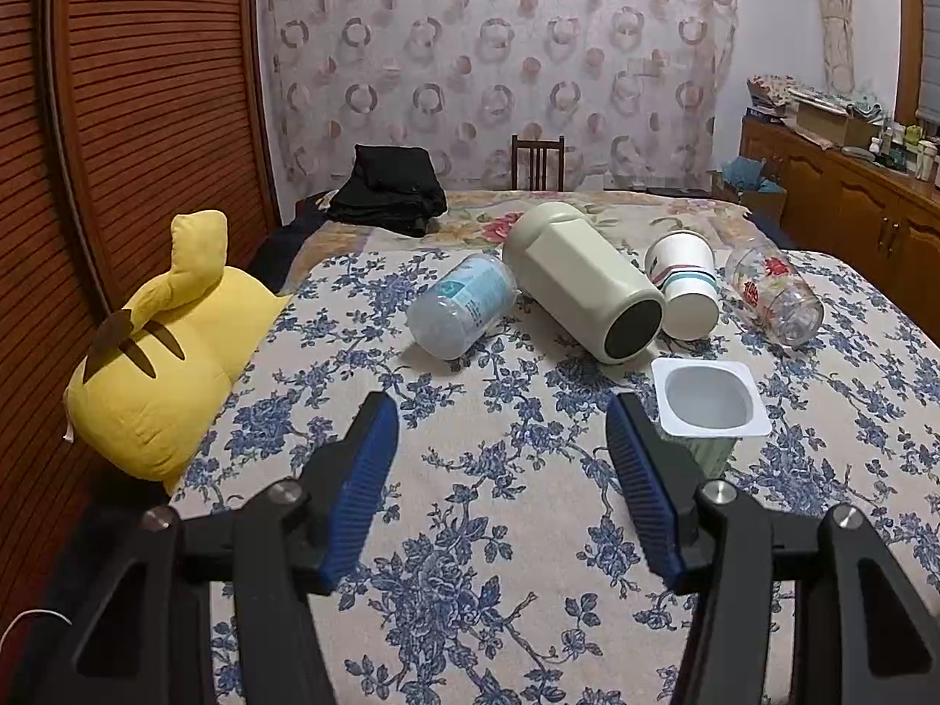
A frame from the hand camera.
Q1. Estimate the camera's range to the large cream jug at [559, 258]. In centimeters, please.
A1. 35.0 centimeters

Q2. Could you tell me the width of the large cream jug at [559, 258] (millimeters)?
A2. 70 millimeters

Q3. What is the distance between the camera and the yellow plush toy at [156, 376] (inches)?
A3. 17.6 inches

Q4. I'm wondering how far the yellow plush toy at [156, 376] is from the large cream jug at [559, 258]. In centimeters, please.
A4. 50.8 centimeters

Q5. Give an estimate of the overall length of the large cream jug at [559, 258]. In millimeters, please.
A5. 147 millimeters

